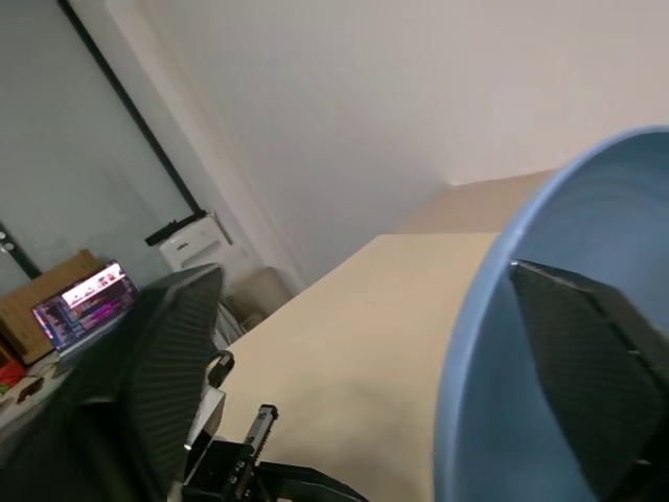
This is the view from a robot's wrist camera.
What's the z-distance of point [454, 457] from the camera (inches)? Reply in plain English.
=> The estimated depth of point [454, 457] from the camera is 3.2 inches.
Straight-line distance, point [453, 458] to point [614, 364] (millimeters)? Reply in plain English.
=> Taking depth into account, point [453, 458] and point [614, 364] are 34 millimeters apart.
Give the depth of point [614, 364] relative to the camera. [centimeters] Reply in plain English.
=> The range from the camera to point [614, 364] is 6.6 centimeters.
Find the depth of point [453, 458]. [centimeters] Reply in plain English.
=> Relative to the camera, point [453, 458] sits at a depth of 8.0 centimeters.
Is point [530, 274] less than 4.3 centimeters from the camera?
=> no
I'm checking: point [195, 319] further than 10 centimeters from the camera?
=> no
